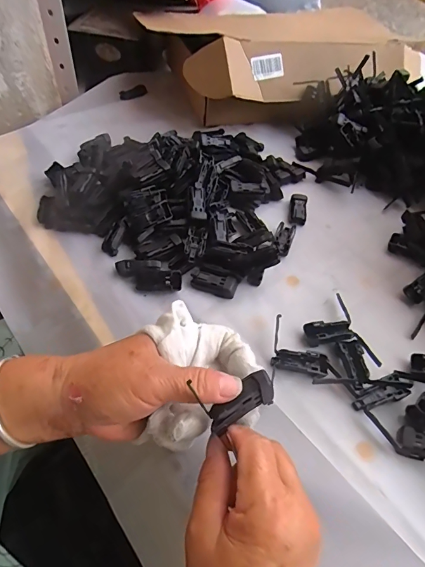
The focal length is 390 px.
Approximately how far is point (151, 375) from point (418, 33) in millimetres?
1277

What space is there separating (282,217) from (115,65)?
45.3cm

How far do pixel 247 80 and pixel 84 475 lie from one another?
0.551 meters

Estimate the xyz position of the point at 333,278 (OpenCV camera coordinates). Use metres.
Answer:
(0.132, -0.005, 0.419)

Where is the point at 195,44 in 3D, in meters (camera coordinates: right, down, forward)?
(-0.024, -0.333, 0.537)

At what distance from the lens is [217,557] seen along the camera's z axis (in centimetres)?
19.6

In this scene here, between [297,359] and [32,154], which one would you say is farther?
[32,154]

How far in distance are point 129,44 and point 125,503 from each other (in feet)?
2.278

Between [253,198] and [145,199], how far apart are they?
0.440ft

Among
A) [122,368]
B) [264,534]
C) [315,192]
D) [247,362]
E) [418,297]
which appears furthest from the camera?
[315,192]

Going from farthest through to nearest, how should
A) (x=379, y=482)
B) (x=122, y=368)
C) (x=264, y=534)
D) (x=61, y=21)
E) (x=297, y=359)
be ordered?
(x=61, y=21) > (x=297, y=359) > (x=379, y=482) > (x=122, y=368) > (x=264, y=534)

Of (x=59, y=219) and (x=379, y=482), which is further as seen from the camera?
(x=59, y=219)

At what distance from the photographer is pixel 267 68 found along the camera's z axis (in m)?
0.555

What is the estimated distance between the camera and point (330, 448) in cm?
30.5

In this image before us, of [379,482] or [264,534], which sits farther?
[379,482]

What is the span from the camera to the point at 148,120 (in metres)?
0.592

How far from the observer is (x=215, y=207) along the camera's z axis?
0.444 m

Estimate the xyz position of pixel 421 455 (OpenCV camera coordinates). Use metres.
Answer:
(0.162, 0.133, 0.298)

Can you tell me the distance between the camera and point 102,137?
1.766 ft

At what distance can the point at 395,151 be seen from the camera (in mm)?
499

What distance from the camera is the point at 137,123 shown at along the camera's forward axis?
58.6cm

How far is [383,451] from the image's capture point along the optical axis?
1.015 ft

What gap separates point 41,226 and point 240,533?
0.380 meters
